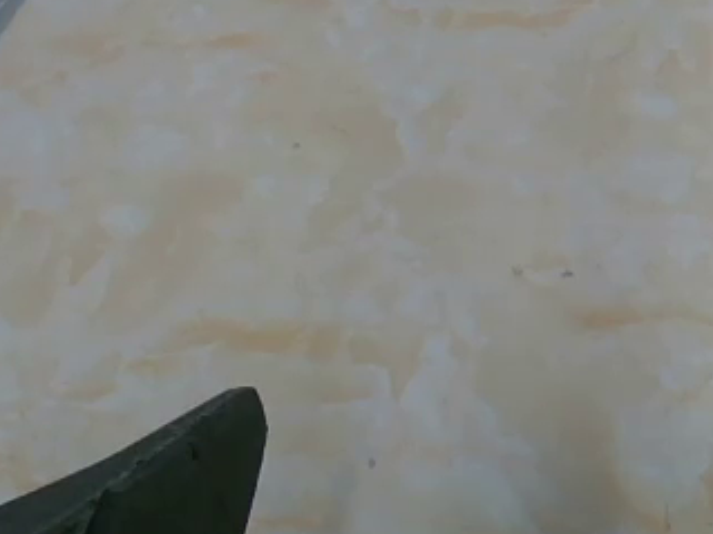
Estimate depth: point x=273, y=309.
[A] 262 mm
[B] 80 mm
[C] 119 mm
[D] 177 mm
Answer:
A
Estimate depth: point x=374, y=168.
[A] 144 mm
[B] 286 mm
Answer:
B
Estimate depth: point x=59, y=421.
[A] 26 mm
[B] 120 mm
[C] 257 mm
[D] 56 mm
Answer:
C
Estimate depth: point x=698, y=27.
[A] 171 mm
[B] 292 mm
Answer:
B
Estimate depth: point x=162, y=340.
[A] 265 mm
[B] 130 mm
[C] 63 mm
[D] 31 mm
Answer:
A
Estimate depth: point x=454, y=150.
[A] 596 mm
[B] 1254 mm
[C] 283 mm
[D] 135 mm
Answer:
C
